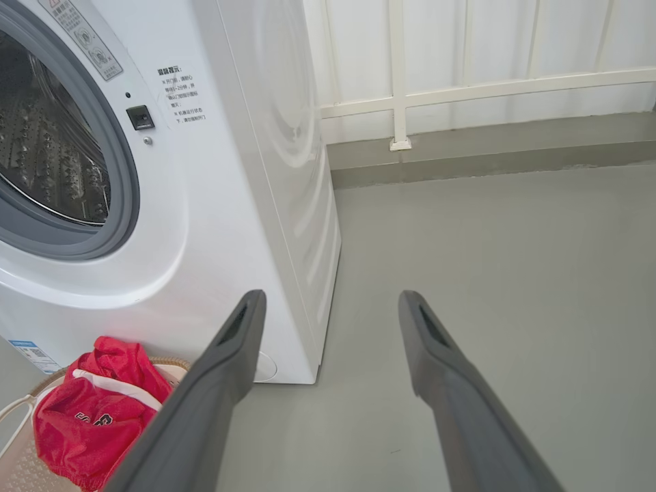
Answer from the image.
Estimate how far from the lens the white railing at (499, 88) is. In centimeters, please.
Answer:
Roughly 103.3 centimeters from the viewpoint.
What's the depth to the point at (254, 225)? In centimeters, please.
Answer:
Approximately 36.7 centimeters.
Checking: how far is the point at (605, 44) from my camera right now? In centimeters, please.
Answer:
Roughly 95.4 centimeters.
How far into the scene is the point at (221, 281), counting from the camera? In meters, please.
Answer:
It's roughly 0.425 meters from the lens.
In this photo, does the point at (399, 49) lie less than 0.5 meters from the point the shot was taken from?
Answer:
no
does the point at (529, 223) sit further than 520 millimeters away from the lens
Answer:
yes
